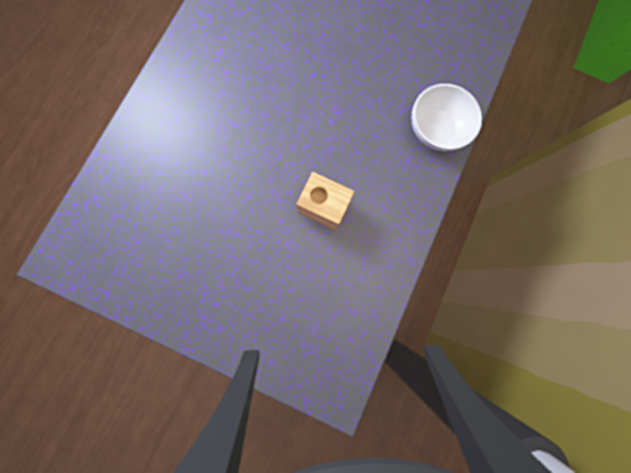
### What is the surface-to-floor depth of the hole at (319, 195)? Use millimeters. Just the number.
23

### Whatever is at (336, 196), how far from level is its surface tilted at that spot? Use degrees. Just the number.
0

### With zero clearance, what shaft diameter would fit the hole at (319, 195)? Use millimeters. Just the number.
25

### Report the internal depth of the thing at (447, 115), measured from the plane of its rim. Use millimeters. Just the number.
35

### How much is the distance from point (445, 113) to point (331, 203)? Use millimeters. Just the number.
255

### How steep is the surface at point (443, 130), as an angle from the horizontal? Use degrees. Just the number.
0

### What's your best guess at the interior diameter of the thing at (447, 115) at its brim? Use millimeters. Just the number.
98

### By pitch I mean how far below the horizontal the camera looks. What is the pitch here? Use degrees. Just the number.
82

